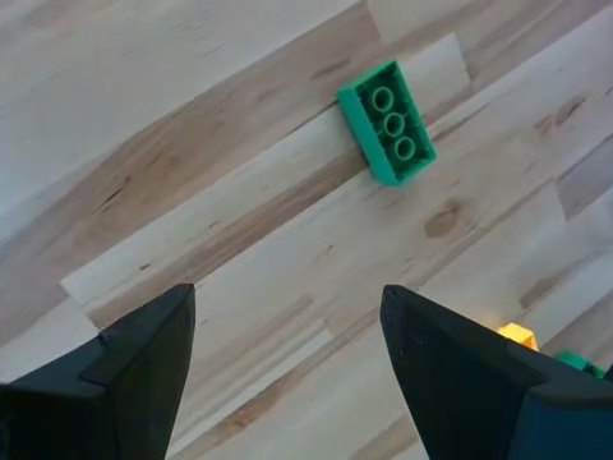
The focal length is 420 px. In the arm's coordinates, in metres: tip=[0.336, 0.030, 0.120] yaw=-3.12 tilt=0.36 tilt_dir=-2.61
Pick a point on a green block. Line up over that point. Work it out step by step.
Green block: pixel (376, 101)
Spot straight below the gripper: (203, 227)
Offset right in the image ≈ 0.100 m
Offset up in the image ≈ 0.071 m
Image right, in the arm's axes = (cos(yaw), sin(yaw)) = (cos(-3.12), sin(-3.12)) = (-1.000, -0.022)
Image up, in the arm's axes = (-sin(yaw), cos(yaw)) = (0.022, -1.000)
Move = offset right × image right + offset up × image up = 0.100 × (-1.000, -0.022) + 0.071 × (0.022, -1.000) = (-0.098, -0.073) m
Goal = tip + move = (0.336, 0.030) + (-0.098, -0.073) = (0.238, -0.043) m
Length of the move = √((-0.098)² + (-0.073)²) = 0.122 m
Lined up to begin with (within 0.02 m)? 0.122 ≥ 0.02, so no
